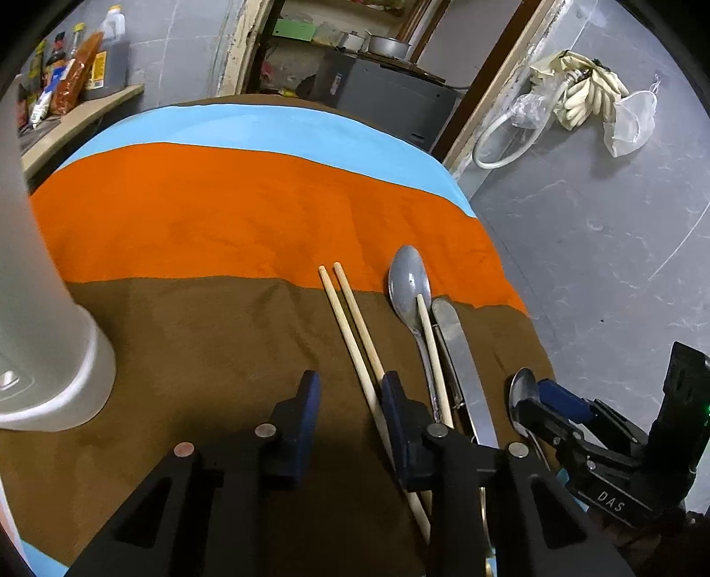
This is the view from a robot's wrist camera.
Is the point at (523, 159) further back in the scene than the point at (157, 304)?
yes
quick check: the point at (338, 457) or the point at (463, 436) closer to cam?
point at (463, 436)
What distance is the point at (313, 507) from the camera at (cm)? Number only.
8.7
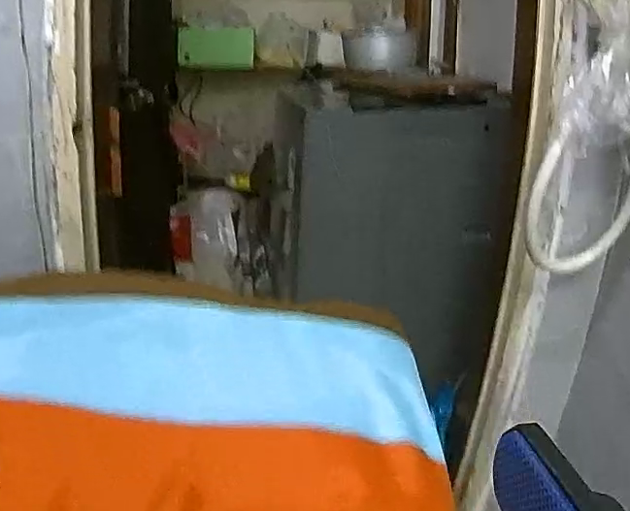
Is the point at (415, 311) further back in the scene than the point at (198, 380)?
yes
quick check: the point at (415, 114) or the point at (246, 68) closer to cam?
point at (415, 114)
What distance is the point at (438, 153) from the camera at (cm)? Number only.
121.8
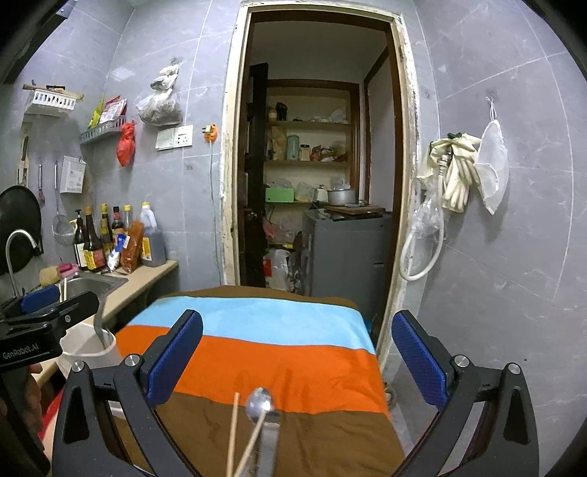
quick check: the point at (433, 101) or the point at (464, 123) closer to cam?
point at (464, 123)
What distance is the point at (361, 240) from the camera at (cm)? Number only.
122.3
